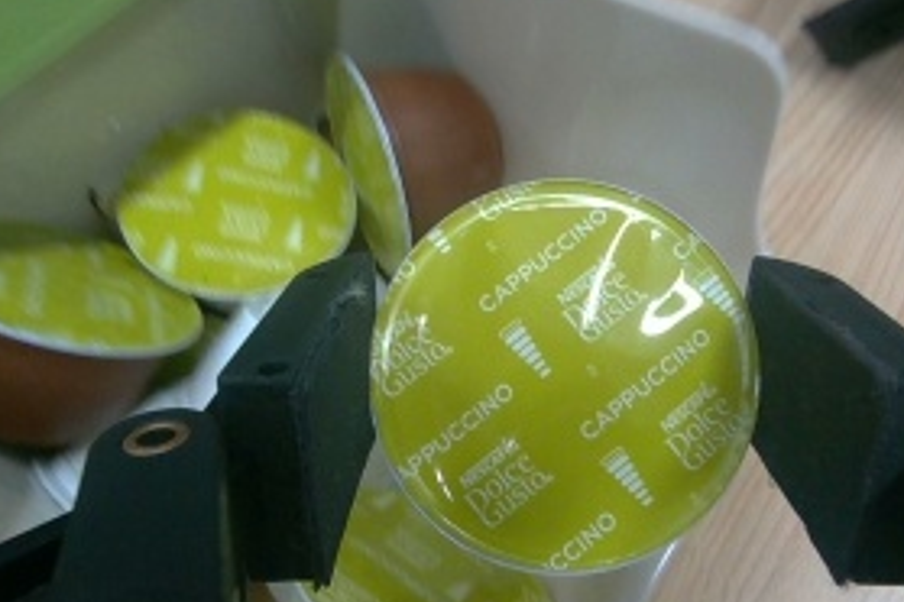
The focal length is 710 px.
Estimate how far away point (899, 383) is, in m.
0.070
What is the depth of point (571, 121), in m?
0.162
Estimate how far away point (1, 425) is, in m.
0.130
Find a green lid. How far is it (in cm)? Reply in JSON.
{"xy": [565, 354], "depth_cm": 8.9}
